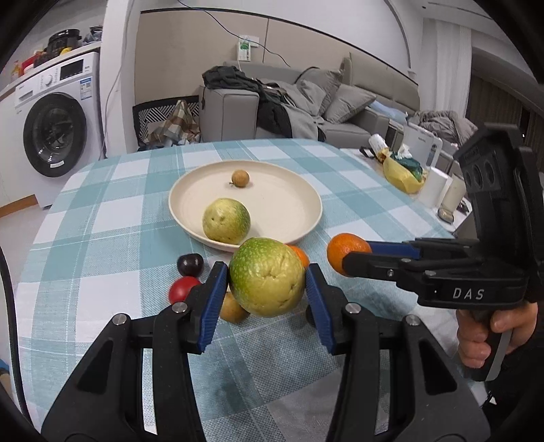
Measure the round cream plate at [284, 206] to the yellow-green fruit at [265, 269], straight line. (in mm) 185 mm or so.
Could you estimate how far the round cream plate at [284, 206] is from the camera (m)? Depth: 0.289 m.
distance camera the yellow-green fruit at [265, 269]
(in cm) Close to 11.1 cm.
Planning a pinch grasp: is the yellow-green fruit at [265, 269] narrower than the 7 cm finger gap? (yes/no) Yes
